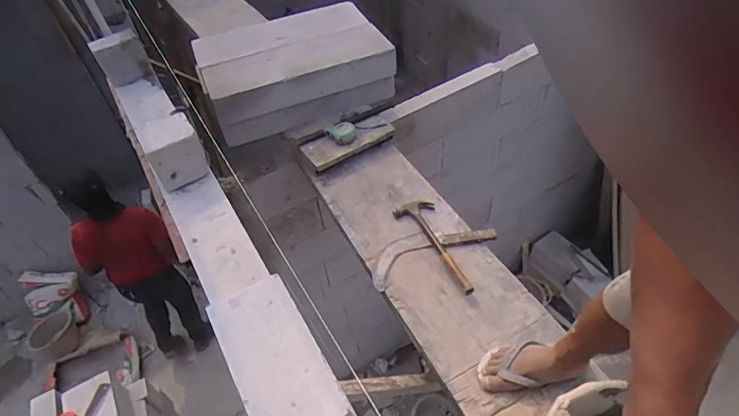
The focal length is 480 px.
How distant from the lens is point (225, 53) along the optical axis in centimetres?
163.4

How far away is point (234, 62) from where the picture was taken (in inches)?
63.91

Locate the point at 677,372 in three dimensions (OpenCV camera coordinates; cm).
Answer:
(20.8, 11.1, 32.4)

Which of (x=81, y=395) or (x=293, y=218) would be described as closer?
(x=293, y=218)

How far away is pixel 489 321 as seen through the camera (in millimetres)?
1166

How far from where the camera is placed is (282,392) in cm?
52.9

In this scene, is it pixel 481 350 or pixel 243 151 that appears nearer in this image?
pixel 481 350

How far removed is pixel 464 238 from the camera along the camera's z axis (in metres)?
1.33

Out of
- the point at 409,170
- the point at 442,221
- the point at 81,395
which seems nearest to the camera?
the point at 442,221

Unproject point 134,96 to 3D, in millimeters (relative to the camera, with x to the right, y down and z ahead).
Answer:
(-567, -269, 1157)

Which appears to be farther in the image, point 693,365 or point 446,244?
point 446,244

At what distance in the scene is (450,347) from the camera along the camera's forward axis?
1.12 meters

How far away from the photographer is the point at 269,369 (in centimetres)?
54.8

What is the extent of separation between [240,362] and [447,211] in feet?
3.16

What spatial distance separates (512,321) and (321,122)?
924 mm

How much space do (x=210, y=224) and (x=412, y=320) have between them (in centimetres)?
57.9

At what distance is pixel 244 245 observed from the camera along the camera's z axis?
0.81 meters

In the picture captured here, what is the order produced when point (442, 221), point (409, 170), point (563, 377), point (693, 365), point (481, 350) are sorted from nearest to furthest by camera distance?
point (693, 365) → point (563, 377) → point (481, 350) → point (442, 221) → point (409, 170)

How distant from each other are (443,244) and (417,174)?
333 mm

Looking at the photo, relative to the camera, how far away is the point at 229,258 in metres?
0.81

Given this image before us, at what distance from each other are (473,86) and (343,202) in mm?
891

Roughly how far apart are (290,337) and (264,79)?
4.034 feet

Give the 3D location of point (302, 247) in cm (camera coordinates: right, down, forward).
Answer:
(-29.3, 17.4, 209.9)
